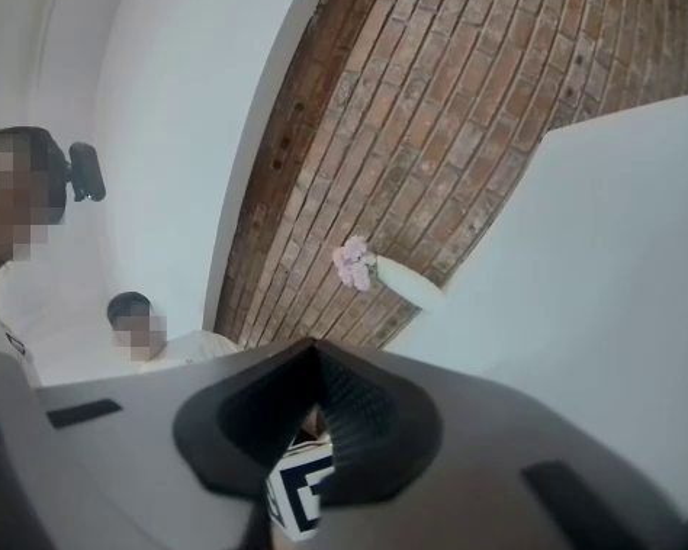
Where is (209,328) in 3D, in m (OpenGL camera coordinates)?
(-0.684, -0.301, -1.026)

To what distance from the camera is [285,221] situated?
693mm

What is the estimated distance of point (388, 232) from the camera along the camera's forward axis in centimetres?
59.3

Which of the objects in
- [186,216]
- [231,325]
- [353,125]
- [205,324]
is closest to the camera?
[353,125]

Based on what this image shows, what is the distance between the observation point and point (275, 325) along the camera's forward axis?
3.056 ft

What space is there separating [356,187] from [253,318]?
0.754 meters

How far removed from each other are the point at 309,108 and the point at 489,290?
634 mm

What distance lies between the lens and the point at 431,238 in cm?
55.8

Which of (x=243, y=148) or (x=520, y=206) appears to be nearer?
(x=520, y=206)

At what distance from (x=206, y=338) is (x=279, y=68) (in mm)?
972

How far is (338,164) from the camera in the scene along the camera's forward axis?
1.817 ft

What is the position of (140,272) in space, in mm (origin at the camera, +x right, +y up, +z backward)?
(-1215, -35, -1012)

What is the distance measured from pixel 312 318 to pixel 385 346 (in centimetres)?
28.0

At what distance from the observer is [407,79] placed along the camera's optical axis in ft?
1.307

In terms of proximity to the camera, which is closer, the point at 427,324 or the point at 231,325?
the point at 427,324

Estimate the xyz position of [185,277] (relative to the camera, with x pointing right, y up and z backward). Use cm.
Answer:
(-67.9, -3.5, -81.3)

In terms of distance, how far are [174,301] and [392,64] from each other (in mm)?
1308

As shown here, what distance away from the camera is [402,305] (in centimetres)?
67.2

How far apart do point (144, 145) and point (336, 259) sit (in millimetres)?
943

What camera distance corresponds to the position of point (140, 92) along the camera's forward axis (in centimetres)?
49.3

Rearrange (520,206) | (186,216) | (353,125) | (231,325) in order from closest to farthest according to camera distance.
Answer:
(520,206) → (353,125) → (186,216) → (231,325)

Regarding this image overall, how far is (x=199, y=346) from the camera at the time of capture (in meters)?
0.739

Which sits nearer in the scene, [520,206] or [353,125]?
[520,206]
